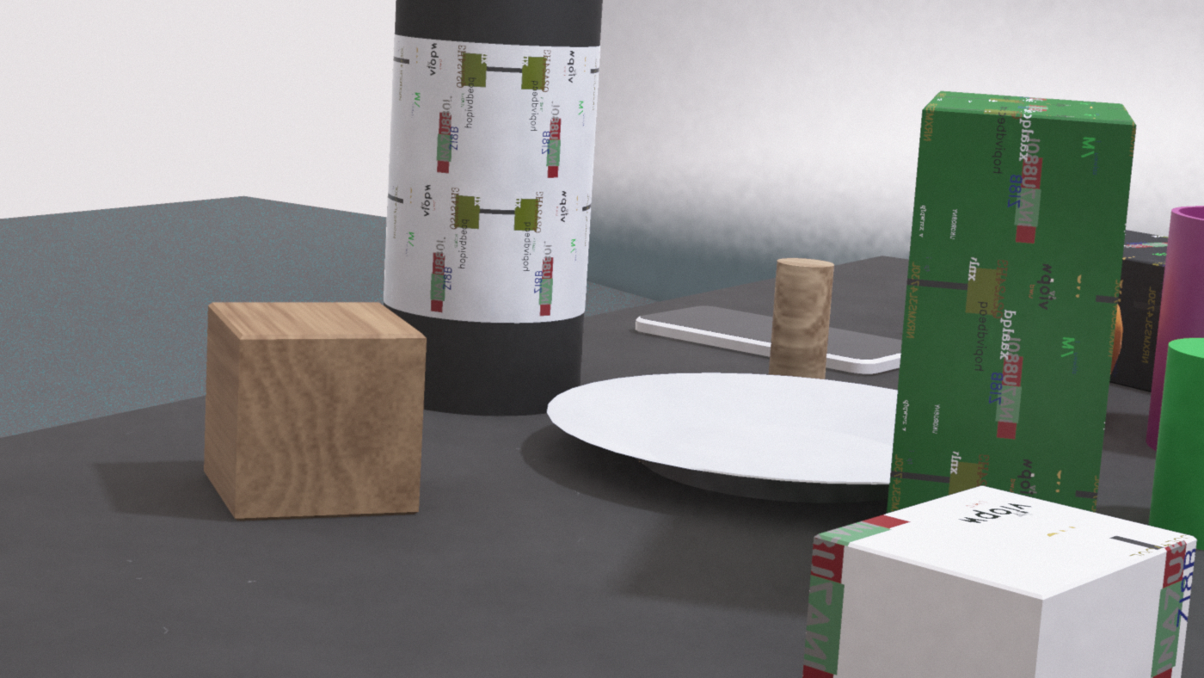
**Guess how far the plate at (743, 432) is from the lens.**
about 33.5 in

**Could you estimate how far the box at (1011, 298) is from the camera?**
about 24.1 in

**Please estimate how far the box at (1011, 298) lies from pixel (443, 644).**
about 7.7 in

**How far off is pixel (367, 224) from whoever took this picture?**
about 256.1 in

